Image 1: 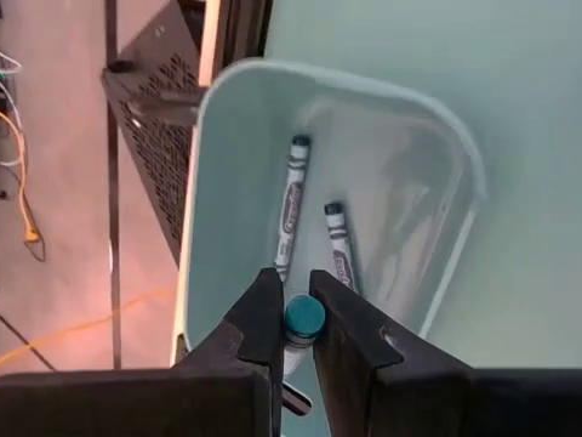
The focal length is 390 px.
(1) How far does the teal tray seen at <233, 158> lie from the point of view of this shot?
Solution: 161 millimeters
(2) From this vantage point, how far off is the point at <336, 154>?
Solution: 181 millimeters
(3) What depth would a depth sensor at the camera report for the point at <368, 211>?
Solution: 180 millimeters
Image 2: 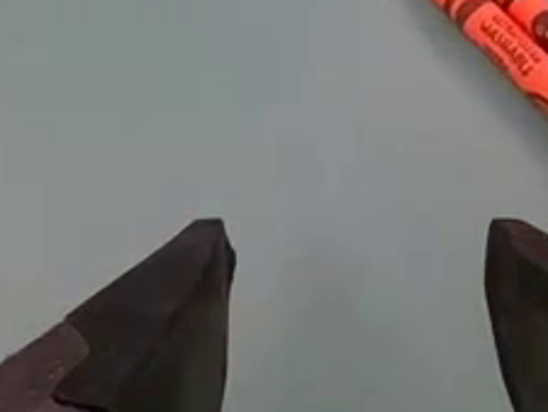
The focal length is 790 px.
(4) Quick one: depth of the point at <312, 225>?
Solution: 156 millimeters
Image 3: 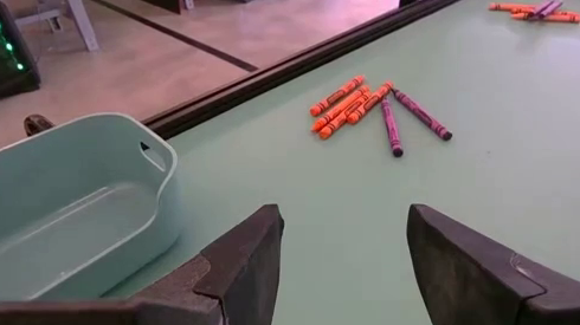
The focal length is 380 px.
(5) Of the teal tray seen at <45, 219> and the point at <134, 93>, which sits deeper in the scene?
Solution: the point at <134, 93>
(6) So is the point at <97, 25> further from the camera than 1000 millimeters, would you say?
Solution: yes
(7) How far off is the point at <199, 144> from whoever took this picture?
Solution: 340 millimeters
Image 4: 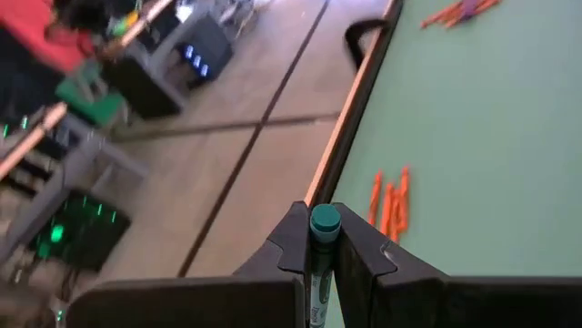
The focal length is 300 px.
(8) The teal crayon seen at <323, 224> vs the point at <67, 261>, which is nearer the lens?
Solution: the teal crayon seen at <323, 224>
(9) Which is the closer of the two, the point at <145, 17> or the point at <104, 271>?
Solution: the point at <104, 271>
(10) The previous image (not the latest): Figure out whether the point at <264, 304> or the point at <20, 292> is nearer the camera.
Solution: the point at <264, 304>
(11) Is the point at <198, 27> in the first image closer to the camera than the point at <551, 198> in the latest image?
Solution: no
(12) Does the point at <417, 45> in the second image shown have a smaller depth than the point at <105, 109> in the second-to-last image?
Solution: yes
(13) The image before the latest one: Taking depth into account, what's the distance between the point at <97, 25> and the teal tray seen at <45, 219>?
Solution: 2642 millimeters
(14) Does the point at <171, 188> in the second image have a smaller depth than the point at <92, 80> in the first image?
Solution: yes
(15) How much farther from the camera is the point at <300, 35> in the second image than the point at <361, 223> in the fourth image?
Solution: 85 millimeters
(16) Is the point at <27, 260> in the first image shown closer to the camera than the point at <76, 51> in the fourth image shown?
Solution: yes
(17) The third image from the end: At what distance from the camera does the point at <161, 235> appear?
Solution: 156 millimeters
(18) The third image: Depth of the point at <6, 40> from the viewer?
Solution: 1862 millimeters
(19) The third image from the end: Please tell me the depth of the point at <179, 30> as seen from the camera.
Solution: 174 millimeters
